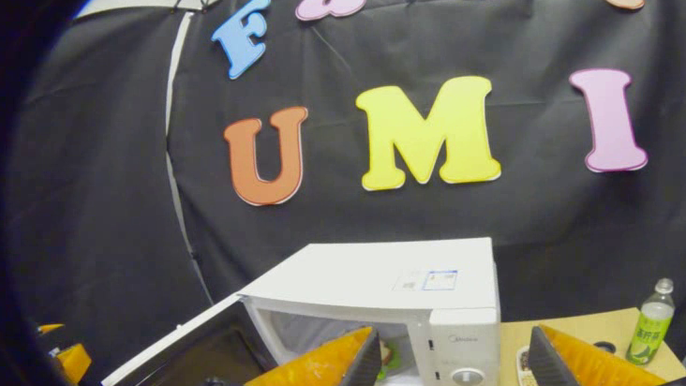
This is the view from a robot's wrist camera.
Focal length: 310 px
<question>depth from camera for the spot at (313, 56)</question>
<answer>about 31.7 in</answer>
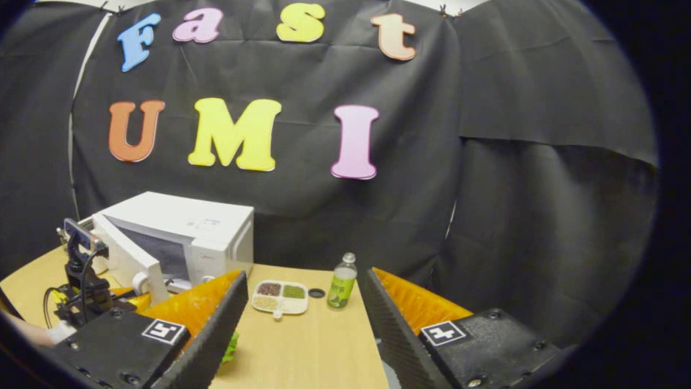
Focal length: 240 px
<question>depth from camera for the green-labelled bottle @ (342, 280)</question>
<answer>about 21.9 in</answer>
